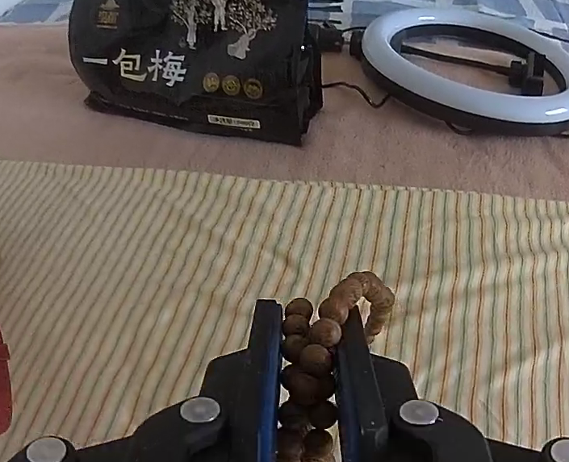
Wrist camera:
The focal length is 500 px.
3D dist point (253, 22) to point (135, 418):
30 centimeters.
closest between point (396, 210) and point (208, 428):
Point (208, 428).
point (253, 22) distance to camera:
37 centimeters.
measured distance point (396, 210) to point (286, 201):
8 centimeters.
